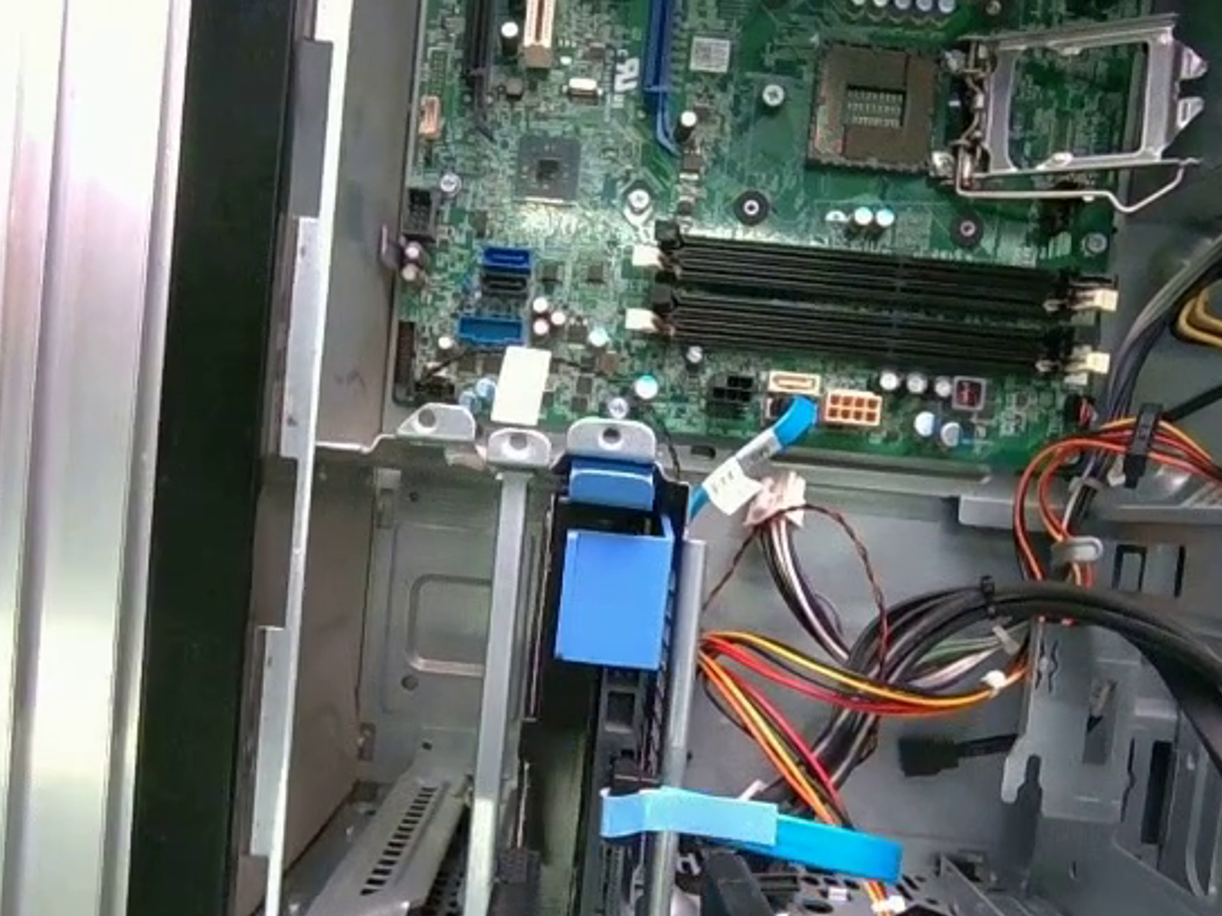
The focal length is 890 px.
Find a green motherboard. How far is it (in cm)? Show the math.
Pixel: (734, 120)
Endpoints: (409, 177), (1109, 234)
Size in pixels = sqrt((1109 - 409)^2 + (234 - 177)^2) = 702 px
Physical size ≈ 24.1 cm
Depth = focal length * physical size / size in pixels = 890 * 24.1 / 702 = 30.6 cm
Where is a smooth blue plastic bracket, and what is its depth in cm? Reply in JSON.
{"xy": [750, 827], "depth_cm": 16.8}
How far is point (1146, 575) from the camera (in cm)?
26.9
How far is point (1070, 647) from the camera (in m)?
0.27
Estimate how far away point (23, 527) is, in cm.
34.0
